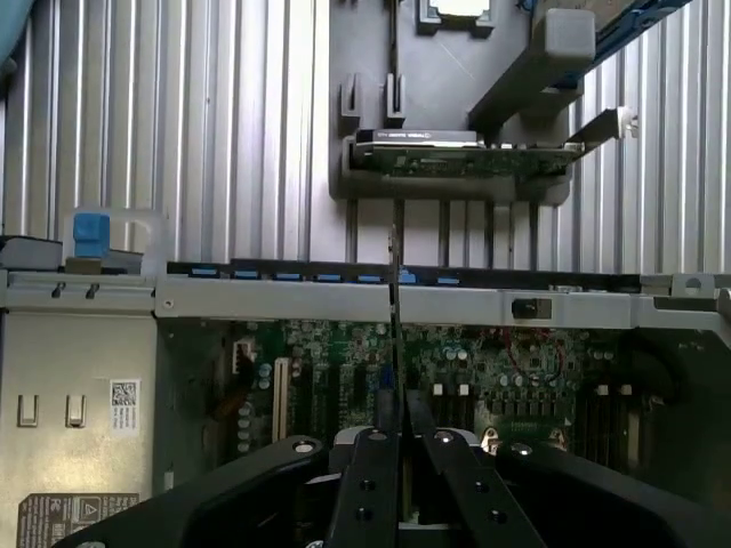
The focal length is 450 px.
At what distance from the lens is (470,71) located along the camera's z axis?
38.0cm

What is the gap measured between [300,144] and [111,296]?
0.222 meters

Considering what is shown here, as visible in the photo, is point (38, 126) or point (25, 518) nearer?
point (25, 518)

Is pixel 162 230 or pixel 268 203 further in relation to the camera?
pixel 268 203

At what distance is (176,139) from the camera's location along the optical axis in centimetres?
36.5

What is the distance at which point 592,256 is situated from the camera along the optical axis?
403mm

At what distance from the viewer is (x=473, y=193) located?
15.14 inches

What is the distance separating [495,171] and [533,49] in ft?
0.340

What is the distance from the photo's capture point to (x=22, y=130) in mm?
354

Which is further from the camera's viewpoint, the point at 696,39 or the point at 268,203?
the point at 696,39

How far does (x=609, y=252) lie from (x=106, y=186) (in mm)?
435

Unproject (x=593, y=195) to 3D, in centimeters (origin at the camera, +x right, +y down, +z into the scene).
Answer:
(20.7, -7.6, 40.4)

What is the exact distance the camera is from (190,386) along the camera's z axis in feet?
0.850

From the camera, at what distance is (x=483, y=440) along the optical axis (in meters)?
0.366

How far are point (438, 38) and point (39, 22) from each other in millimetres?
323

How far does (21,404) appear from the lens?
196 mm

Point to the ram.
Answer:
(394,307)

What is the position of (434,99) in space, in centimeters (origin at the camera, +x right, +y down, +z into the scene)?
(5.9, -15.1, 37.7)
